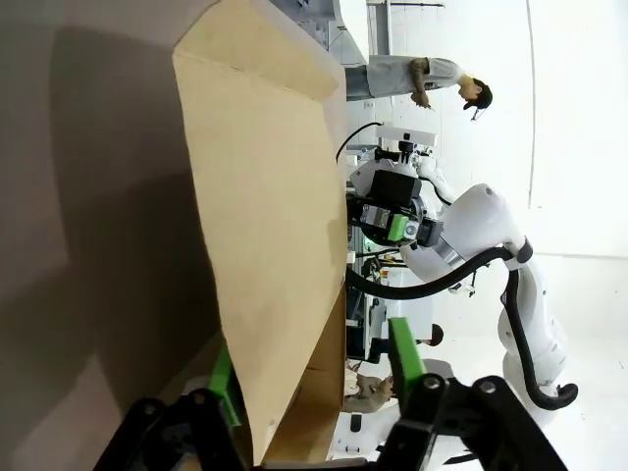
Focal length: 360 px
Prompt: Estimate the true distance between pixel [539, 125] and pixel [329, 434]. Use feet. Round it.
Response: 13 ft

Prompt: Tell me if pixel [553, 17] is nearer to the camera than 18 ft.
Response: Yes

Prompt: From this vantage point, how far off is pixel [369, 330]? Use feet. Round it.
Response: 8 ft

